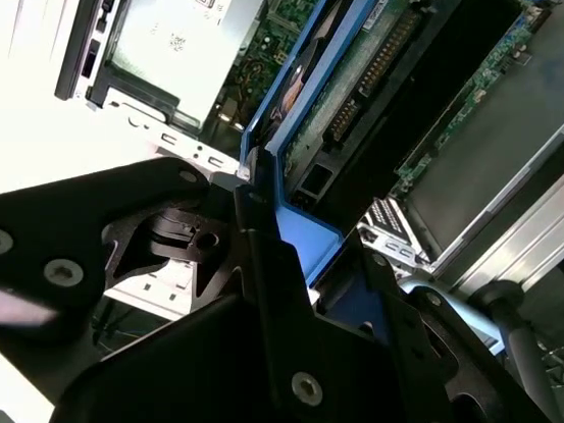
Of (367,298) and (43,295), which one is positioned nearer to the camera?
(43,295)

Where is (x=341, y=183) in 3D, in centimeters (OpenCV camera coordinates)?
(2.0, -0.9, 13.7)

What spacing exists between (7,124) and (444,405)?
0.535m

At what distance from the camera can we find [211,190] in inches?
4.61

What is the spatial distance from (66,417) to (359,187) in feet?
0.351

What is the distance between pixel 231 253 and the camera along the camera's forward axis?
4.05 inches

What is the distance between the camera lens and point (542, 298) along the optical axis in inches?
62.50

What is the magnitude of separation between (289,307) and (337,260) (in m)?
0.059

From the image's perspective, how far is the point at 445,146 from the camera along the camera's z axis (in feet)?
1.526

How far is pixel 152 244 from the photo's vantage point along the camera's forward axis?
0.105 metres

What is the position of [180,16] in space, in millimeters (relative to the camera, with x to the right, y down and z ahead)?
(-67, -129, 266)

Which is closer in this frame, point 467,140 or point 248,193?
point 248,193

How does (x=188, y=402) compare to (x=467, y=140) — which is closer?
(x=188, y=402)

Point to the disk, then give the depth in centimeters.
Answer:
(431,75), 12.0 centimeters

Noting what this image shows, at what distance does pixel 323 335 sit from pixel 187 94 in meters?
0.246

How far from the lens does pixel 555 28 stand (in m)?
0.391

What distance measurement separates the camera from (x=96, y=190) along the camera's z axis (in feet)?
0.287

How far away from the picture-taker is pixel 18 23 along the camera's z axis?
406 mm
